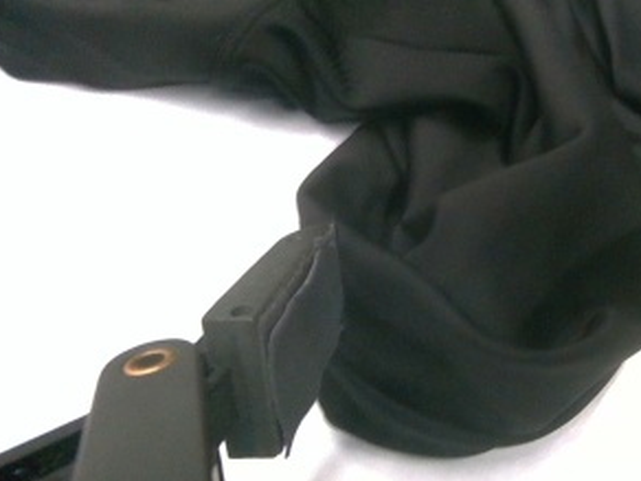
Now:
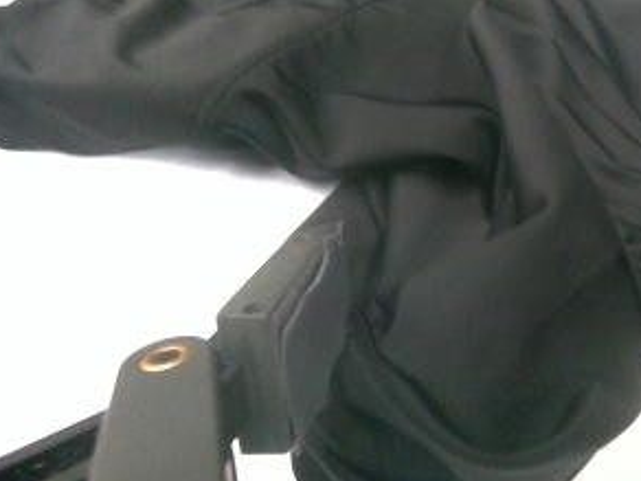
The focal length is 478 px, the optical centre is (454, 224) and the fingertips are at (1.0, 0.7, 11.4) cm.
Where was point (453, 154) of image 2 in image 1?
[474, 100]
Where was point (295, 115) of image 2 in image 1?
[319, 54]
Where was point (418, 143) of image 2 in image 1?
[440, 88]
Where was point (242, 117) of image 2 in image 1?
[266, 52]
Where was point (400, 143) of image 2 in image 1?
[422, 87]
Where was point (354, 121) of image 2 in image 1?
[377, 65]
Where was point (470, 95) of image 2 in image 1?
[491, 44]
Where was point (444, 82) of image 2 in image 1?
[465, 30]
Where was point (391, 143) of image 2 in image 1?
[414, 87]
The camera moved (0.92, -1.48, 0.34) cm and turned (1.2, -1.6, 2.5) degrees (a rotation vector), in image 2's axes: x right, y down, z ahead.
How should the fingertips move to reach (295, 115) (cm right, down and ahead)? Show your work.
Match in image 1: (319, 54)
Lens distortion: small
Corrected for the turn = (319, 54) rotated by (-1.2, 1.6, -2.5) degrees = (327, 72)
Disparity in y = 72 − 115 = -43 px
Pixels from centre = 72 − 224 = -152 px
Depth = (focal length × move down − pixels from centre × move ahead) ÷ disparity = (478 × (-1.48) − (-152) × 0.34) ÷ (-43) = (-707.44 − (-51.68)) ÷ (-43) = -655.76 ÷ (-43) = 15.3 cm
Right of the camera = (x − centre x) × depth ÷ focal length = (295 − 454) × 15.3 ÷ 478 = -5.1 cm
Down from the camera = (y − centre y) × depth ÷ focal length = (115 − 224) × 15.3 ÷ 478 = -3.5 cm
Offset = (right, down, depth) − fingertips = (-5.1, -3.5, 15.3) − (1.0, 0.7, 11.4) = (-6.1, -4.2, 3.9) cm
Between the fingers? no
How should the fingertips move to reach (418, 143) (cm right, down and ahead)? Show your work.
Match in image 1: (440, 88)
Lens distortion: small
Corrected for the turn = (440, 88) rotated by (-1.2, 1.6, -2.5) degrees = (448, 99)
Disparity in y = 99 − 143 = -44 px
Pixels from centre = 99 − 224 = -125 px
Depth = (focal length × move down − pixels from centre × move ahead) ÷ disparity = (478 × (-1.48) − (-125) × 0.34) ÷ (-44) = (-707.44 − (-42.5)) ÷ (-44) = -664.94 ÷ (-44) = 15.1 cm
Right of the camera = (x − centre x) × depth ÷ focal length = (418 − 454) × 15.1 ÷ 478 = -1.1 cm
Down from the camera = (y − centre y) × depth ÷ focal length = (143 − 224) × 15.1 ÷ 478 = -2.6 cm
Offset = (right, down, depth) − fingertips = (-1.1, -2.6, 15.1) − (1.0, 0.7, 11.4) = (-2.1, -3.3, 3.7) cm
Between the fingers? no
